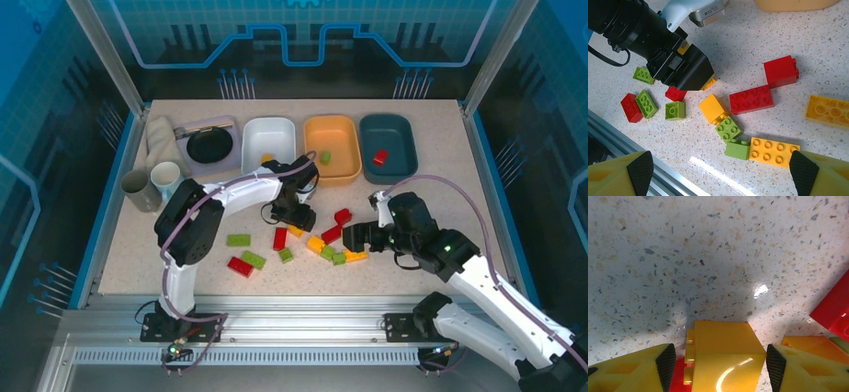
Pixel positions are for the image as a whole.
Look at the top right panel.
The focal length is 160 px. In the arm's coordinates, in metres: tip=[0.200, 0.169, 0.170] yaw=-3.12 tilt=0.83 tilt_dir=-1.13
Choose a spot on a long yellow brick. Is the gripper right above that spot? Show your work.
Long yellow brick: at (773, 151)
Where the gripper would land: (764, 151)
Gap right in the image ≈ 0.013 m
Gap up in the image ≈ 0.000 m
Image right, in the arm's axes = (cos(yaw), sin(yaw)) = (cos(-3.12), sin(-3.12)) = (-1.000, -0.022)
Image up, in the arm's axes = (-sin(yaw), cos(yaw)) = (0.022, -1.000)
Move = gap right × image right + gap up × image up = 0.013 × (-1.000, -0.022) + 0.000 × (0.022, -1.000) = (-0.013, 0.000) m
New position = tip + move = (0.200, 0.169) + (-0.013, 0.000) = (0.187, 0.169) m
Distance to move = √((-0.013)² + 0.000²) = 0.013 m
Lined up (within 0.02 m)? 0.013 < 0.02, so yes
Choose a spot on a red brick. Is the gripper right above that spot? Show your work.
Red brick: at (749, 99)
Where the gripper would land: (764, 151)
Gap right in the image ≈ -0.014 m
Gap up in the image ≈ 0.074 m
Image right, in the arm's axes = (cos(yaw), sin(yaw)) = (cos(-3.12), sin(-3.12)) = (-1.000, -0.022)
Image up, in the arm's axes = (-sin(yaw), cos(yaw)) = (0.022, -1.000)
Move = gap right × image right + gap up × image up = -0.014 × (-1.000, -0.022) + 0.074 × (0.022, -1.000) = (0.016, -0.074) m
New position = tip + move = (0.200, 0.169) + (0.016, -0.074) = (0.216, 0.095) m
Distance to move = √(0.016² + (-0.074)²) = 0.076 m
Lined up (within 0.02 m)? 0.076 ≥ 0.02, so no
